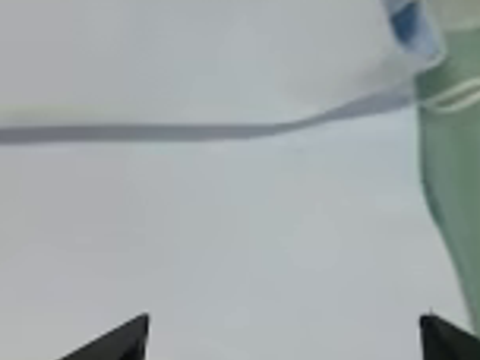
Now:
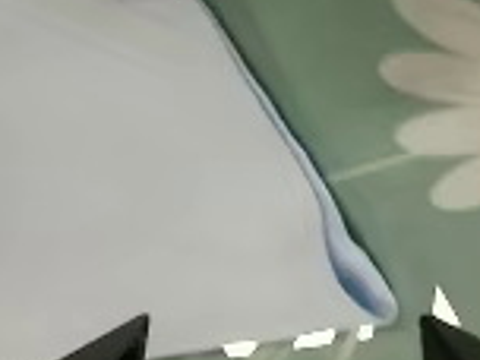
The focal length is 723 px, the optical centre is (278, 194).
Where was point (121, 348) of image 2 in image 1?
on the gripper
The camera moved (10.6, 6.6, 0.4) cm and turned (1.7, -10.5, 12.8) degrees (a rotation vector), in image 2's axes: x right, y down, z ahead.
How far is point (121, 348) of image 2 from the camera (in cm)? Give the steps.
Match in image 1: it moves with the camera, so can't triangulate
Depth ≈ 16.9 cm
